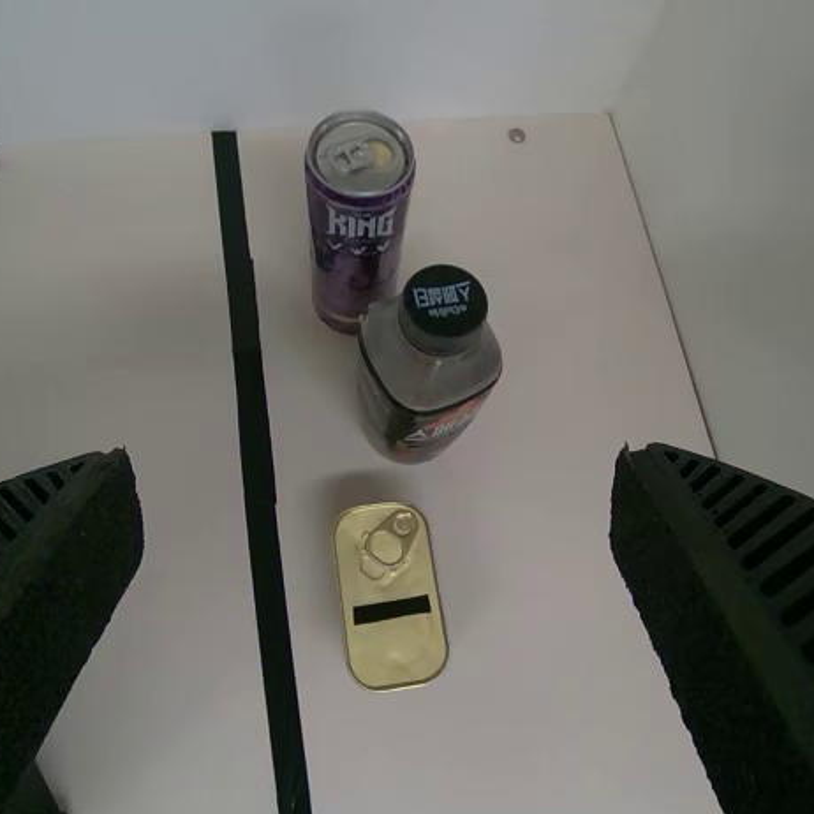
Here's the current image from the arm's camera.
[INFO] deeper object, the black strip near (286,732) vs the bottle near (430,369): The black strip.
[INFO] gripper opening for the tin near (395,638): 5.4 centimetres.
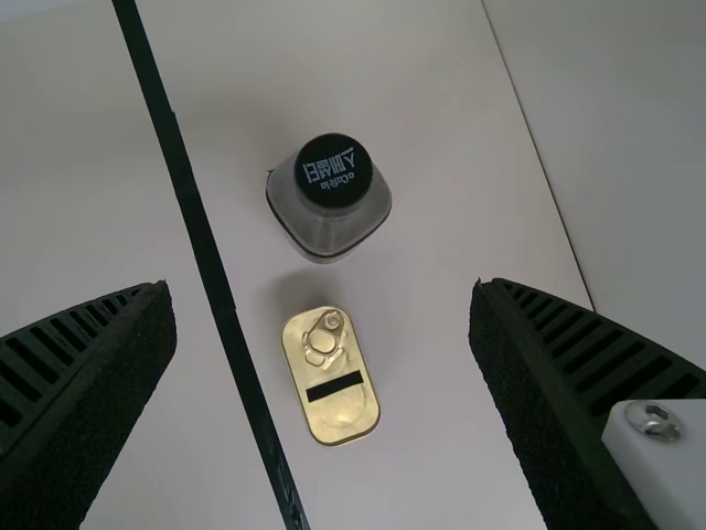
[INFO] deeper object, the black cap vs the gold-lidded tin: The gold-lidded tin.
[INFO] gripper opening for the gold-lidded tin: 5.4 centimetres.
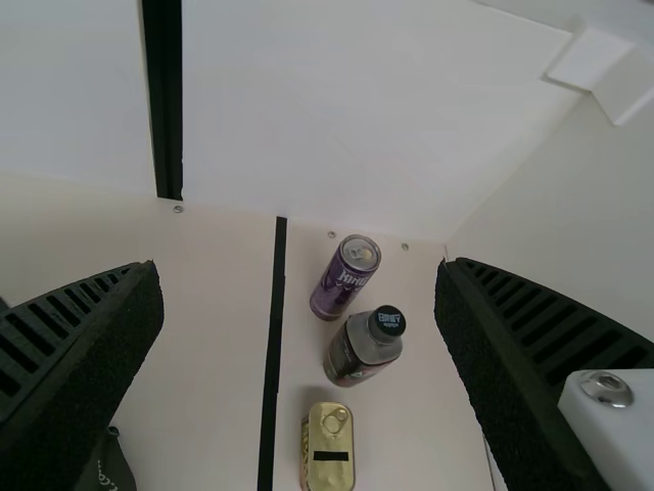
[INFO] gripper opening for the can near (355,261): 5.2 centimetres.
